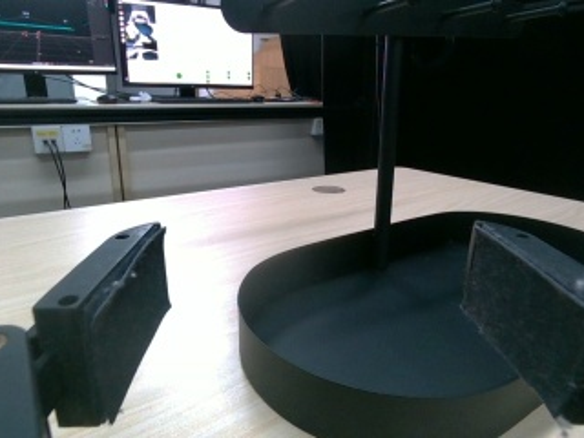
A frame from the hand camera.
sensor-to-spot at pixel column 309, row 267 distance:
28.2 cm
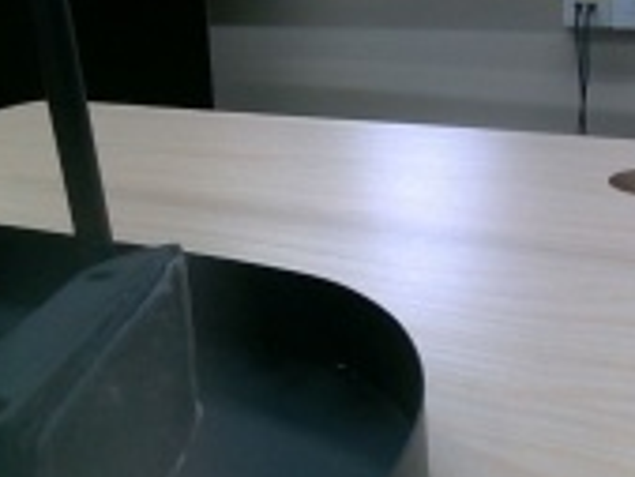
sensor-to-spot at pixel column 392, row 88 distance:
165.2 cm
